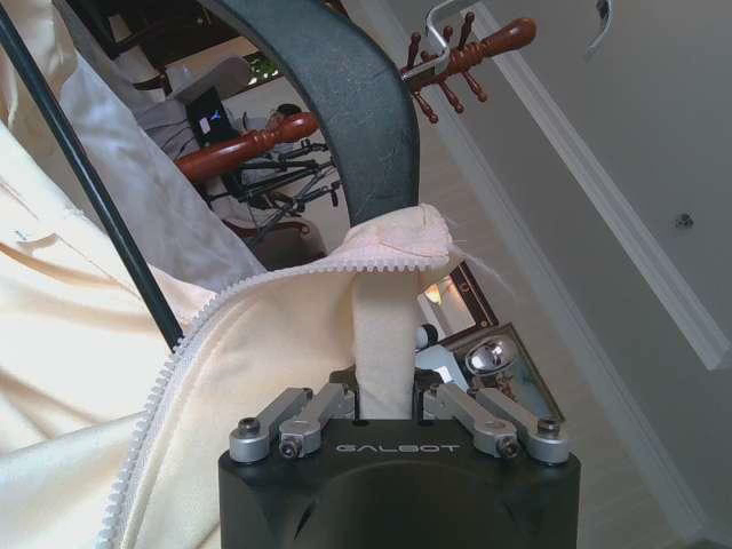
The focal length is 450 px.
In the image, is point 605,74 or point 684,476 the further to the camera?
point 684,476

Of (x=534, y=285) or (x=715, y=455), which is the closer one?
(x=715, y=455)

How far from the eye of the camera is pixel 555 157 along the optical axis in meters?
2.91

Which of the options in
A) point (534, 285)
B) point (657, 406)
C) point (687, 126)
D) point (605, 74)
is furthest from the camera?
point (534, 285)

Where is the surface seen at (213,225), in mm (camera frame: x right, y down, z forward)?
(-384, -133, 1165)

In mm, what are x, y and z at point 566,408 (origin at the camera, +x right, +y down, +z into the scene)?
(1510, 970, 3274)

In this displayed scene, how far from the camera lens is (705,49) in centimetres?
183.8

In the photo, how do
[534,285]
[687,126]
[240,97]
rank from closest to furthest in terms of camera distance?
1. [687,126]
2. [534,285]
3. [240,97]

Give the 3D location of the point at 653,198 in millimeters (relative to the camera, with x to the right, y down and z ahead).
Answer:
(1597, -429, 2429)

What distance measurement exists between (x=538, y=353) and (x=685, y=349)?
1052 mm

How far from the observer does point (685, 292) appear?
2472mm

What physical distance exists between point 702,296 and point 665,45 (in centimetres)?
130.2

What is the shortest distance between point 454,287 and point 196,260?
2.90 meters

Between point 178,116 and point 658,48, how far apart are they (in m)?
2.52

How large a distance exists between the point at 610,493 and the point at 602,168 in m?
2.21

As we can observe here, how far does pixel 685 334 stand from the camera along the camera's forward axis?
2430 mm

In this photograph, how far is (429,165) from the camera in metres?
3.98

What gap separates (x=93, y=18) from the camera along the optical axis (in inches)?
116.91

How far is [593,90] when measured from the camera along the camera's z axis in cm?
251.8

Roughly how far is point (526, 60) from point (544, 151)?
618 mm

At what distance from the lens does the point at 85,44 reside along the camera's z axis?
280.9 centimetres

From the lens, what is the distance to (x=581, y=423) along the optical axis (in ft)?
10.61

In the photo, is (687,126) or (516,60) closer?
(687,126)
